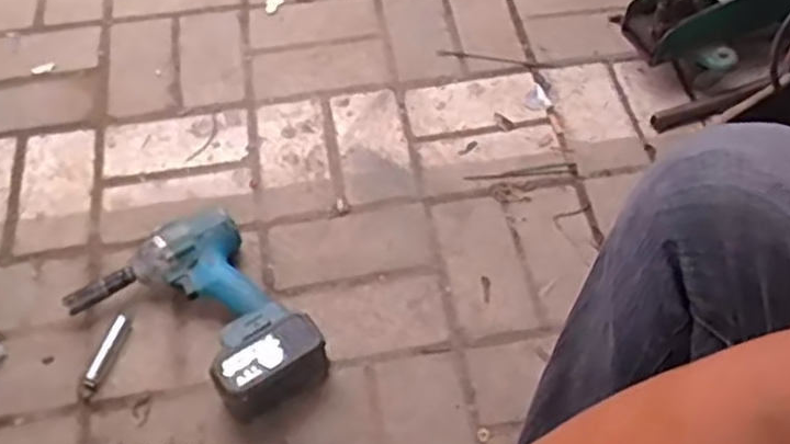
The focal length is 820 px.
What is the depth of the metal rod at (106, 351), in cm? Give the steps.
Opposite edges: (128, 314), (82, 397)
Physical span across the line of sight ≈ 10.2 cm
Span in pixels = sqrt((128 - 82)^2 + (397 - 314)^2) = 95 px
Distance from the camera = focal length * physical span / span in pixels = 820 * 10.2 / 95 = 88.0 cm
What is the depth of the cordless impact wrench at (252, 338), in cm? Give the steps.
Opposite edges: (140, 244), (271, 409)
Physical span across the line of sight ≈ 22.3 cm
Span in pixels = sqrt((271 - 140)^2 + (409 - 244)^2) = 211 px
Distance from the camera = focal length * physical span / span in pixels = 820 * 22.3 / 211 = 86.7 cm
